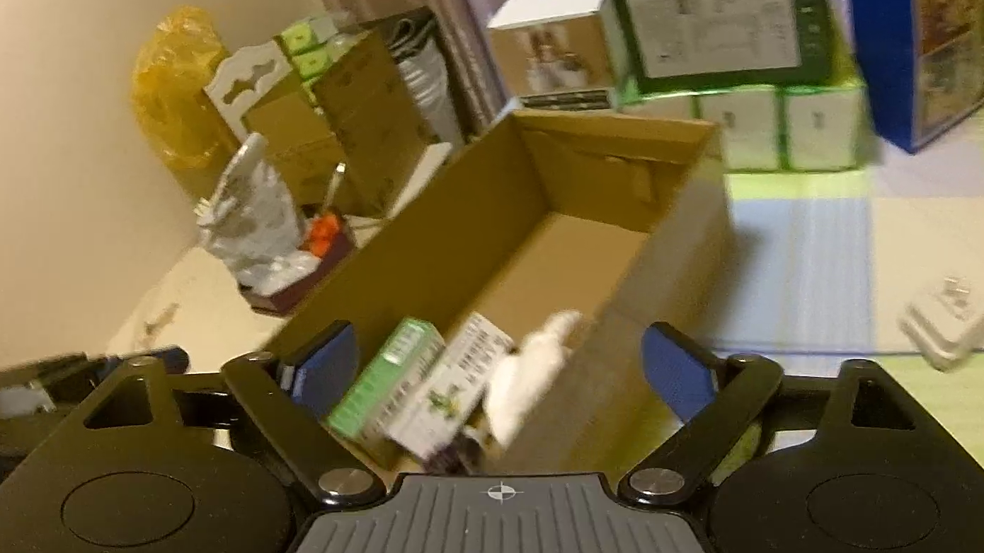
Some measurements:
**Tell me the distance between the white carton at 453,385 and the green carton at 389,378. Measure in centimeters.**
Between the white carton at 453,385 and the green carton at 389,378, the distance is 4.9 centimeters.

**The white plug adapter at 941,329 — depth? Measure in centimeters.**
The camera sees the white plug adapter at 941,329 at a depth of 26.2 centimeters.

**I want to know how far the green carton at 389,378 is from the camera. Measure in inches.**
In camera coordinates, the green carton at 389,378 has a depth of 15.1 inches.

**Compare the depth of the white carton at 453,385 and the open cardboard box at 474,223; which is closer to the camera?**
Looking at the white carton at 453,385 and the open cardboard box at 474,223, the camera sits closer to the white carton.

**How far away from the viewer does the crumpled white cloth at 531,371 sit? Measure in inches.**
The crumpled white cloth at 531,371 is at a depth of 14.3 inches.

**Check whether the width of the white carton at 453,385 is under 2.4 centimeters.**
No.

